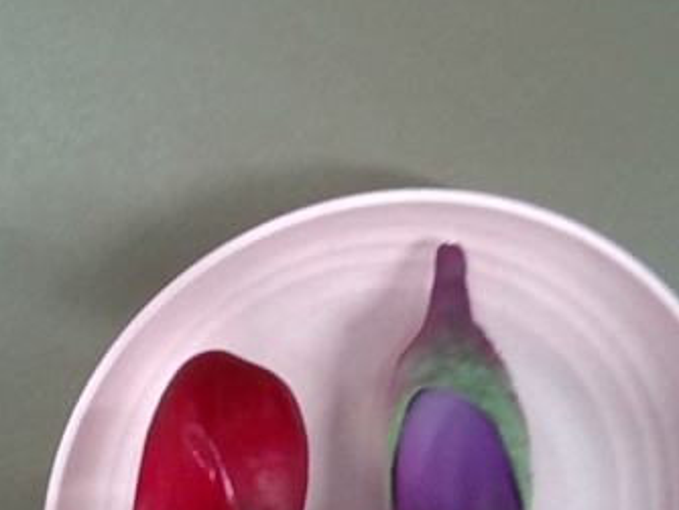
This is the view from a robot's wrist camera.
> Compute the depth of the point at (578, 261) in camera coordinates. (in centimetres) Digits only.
22.1
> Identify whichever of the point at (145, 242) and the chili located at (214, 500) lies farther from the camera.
point at (145, 242)
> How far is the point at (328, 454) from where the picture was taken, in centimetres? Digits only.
23.0
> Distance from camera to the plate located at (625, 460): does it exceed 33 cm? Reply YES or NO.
NO
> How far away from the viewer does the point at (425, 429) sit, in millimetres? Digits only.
197
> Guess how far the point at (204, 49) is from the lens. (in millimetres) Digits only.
222
